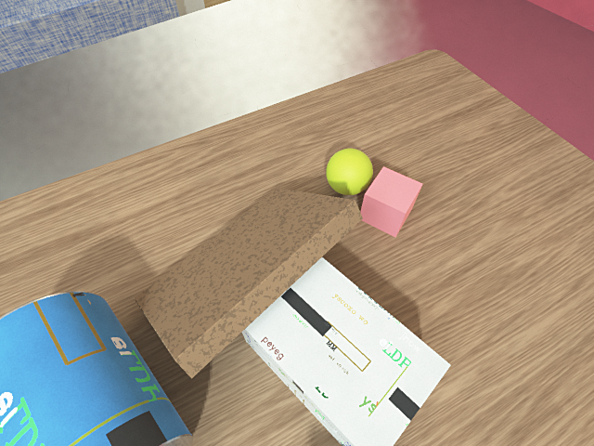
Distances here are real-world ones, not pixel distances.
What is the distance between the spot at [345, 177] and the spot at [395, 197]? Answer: 4 centimeters.
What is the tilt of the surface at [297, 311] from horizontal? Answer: 0 deg.
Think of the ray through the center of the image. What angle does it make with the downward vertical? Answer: 34 deg.
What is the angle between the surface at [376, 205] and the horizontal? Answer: 89 deg.
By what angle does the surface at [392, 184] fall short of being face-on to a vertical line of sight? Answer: 0 deg.
